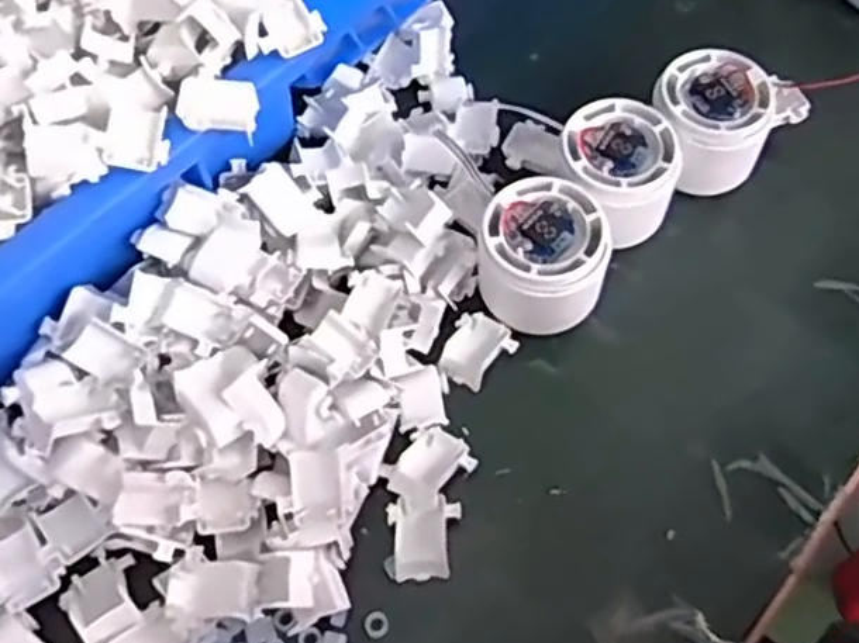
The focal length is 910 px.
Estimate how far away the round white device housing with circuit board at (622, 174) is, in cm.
44.6
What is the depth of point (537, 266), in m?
0.393
